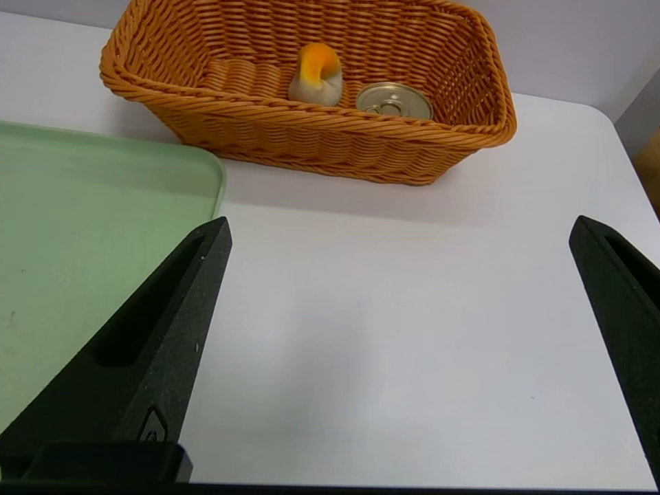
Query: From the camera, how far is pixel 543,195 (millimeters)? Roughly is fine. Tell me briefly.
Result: I'd say 413mm.
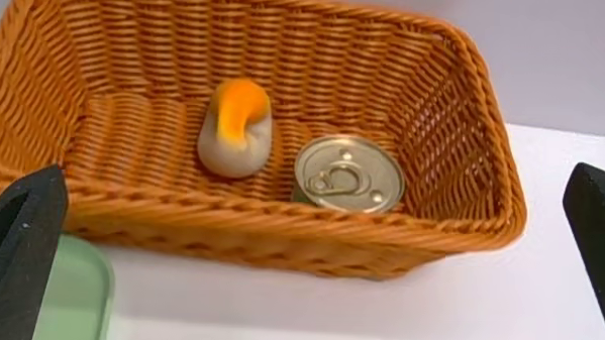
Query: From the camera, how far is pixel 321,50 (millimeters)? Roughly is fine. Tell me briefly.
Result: I'd say 463mm.
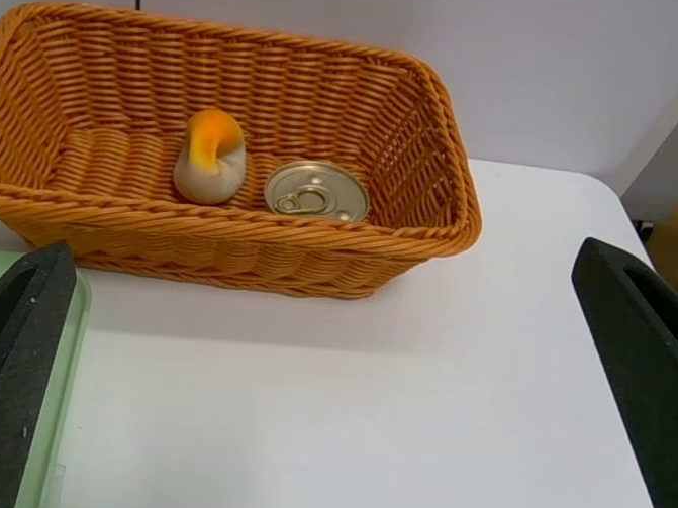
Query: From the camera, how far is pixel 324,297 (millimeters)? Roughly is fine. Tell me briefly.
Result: I'd say 430mm.
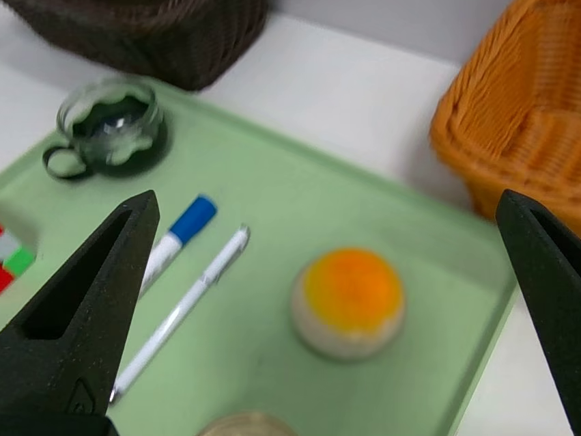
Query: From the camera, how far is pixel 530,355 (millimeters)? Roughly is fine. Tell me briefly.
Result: I'd say 255mm.
